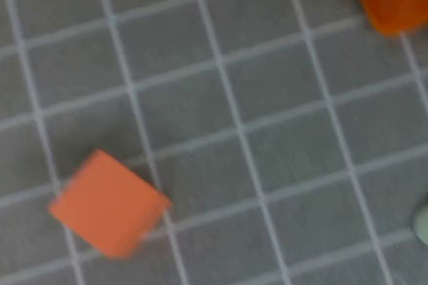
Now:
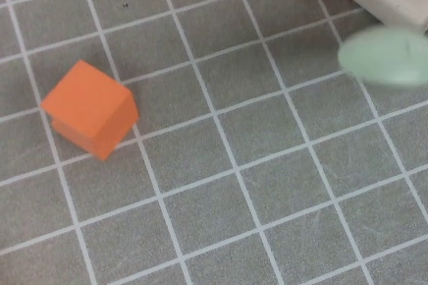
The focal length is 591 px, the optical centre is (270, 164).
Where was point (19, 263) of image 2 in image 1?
out of view
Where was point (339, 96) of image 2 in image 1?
[418, 182]
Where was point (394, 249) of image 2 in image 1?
out of view
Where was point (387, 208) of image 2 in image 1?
out of view
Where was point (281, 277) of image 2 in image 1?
out of view
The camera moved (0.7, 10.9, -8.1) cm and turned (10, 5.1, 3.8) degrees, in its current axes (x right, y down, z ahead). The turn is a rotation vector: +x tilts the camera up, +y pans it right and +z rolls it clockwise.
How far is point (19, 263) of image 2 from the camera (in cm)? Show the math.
Match in image 1: out of view, so can't triangulate
Estimated depth ≈ 34.6 cm
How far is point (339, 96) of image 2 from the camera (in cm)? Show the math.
Match in image 1: (418, 182)
Lens distortion: small
With the camera's turn undone = (418, 182) rotated by (-10, -5.1, -3.8) degrees = (370, 277)
Disparity in y = 277 − 96 = 181 px
Pixels from centre = 277 − 164 = 113 px
Depth = (focal length × move down − pixels from centre × move ahead) / disparity = (591 × 10.9 − 113 × (-8.1)) / 181 = (6441.9 − (-915.3)) / 181 = 7357.2 / 181 = 40.6 cm
